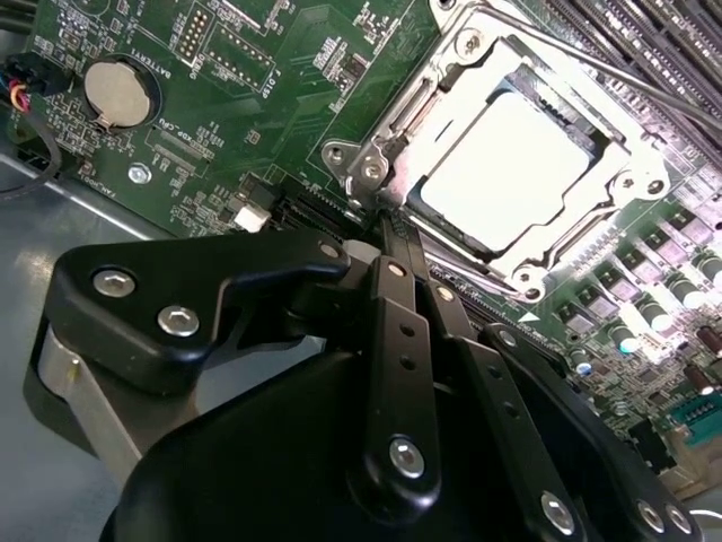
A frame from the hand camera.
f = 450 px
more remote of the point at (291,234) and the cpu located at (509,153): The cpu located at (509,153)
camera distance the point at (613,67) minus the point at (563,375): -0.055 metres
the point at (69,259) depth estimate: 0.076 metres
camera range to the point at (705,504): 0.192 metres
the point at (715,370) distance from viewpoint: 0.194 metres
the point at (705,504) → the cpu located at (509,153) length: 0.180 metres
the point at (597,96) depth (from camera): 0.136 metres
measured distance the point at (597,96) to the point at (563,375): 0.111 metres
